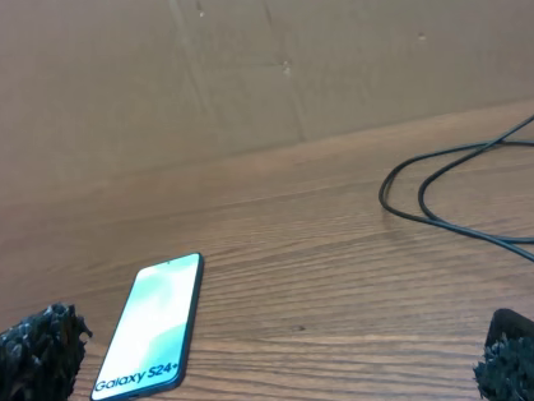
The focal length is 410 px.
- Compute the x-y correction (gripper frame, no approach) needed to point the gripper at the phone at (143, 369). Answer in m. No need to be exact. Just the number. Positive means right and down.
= (-0.12, 0.20)
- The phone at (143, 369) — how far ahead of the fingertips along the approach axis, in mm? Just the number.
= 162
